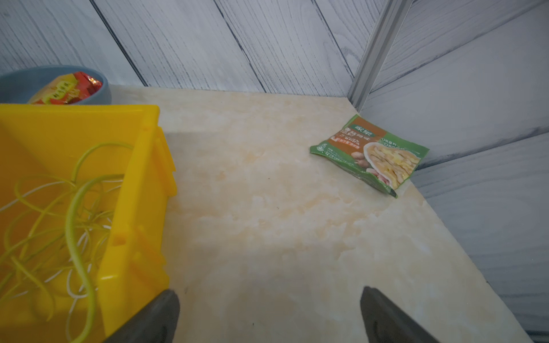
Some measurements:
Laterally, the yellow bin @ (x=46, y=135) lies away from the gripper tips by 0.18 m left.
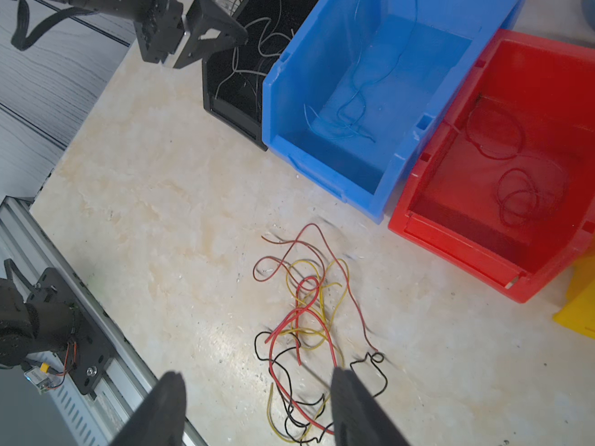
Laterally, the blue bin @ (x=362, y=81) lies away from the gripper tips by 0.13 m right.
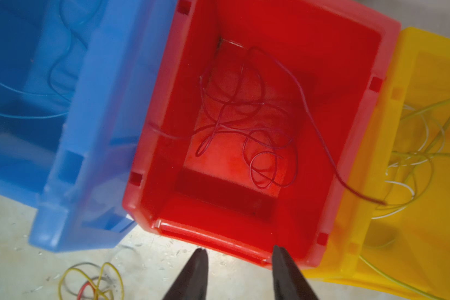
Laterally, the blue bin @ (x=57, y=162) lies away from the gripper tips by 0.07 m left.
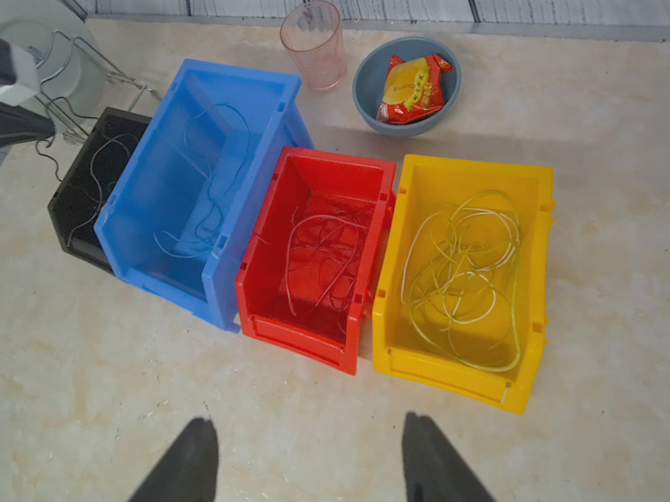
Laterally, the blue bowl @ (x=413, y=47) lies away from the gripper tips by 0.11 m right.
